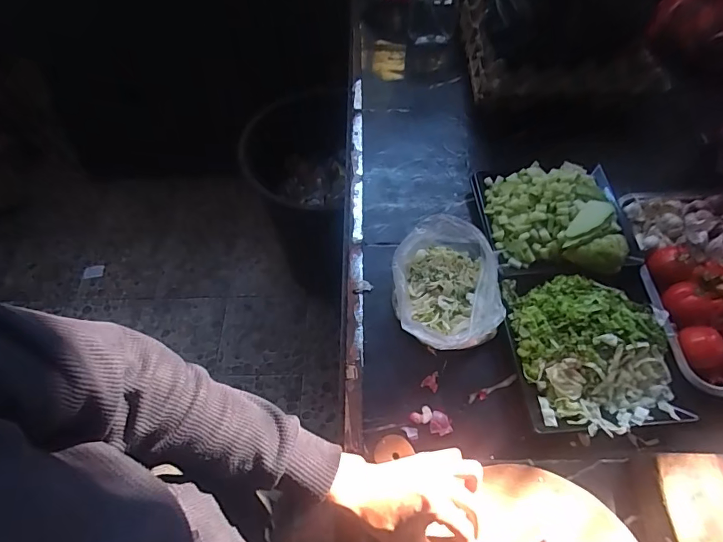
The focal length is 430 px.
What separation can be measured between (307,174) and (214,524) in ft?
3.74

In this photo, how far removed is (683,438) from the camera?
19.61 inches

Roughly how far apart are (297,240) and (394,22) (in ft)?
2.89

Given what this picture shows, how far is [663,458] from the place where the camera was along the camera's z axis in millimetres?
461

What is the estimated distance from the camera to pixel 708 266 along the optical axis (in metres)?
0.58

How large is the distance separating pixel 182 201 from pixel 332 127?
736 mm

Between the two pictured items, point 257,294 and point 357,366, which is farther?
point 257,294

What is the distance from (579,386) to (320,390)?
3.165 ft

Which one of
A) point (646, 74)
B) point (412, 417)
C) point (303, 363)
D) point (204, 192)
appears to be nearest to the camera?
point (412, 417)

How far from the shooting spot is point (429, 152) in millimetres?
734

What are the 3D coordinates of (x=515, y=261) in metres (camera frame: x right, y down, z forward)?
(0.212, -0.013, 0.593)

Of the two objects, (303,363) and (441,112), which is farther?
(303,363)

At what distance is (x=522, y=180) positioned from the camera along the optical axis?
2.142ft

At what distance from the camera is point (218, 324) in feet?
4.89

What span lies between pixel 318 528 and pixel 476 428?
85.9cm

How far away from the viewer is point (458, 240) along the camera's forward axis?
1.901 feet

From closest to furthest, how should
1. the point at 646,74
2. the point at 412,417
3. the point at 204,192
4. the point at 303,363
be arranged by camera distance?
the point at 412,417, the point at 646,74, the point at 303,363, the point at 204,192

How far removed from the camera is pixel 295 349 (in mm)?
1444

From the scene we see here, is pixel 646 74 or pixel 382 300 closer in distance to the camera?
pixel 382 300

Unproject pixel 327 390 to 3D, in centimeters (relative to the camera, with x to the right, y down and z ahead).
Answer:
(-10.8, 37.7, 135.1)

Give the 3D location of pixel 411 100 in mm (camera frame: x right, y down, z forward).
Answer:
(96, -330, 830)

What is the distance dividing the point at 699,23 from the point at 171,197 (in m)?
1.70

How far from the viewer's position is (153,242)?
1671mm
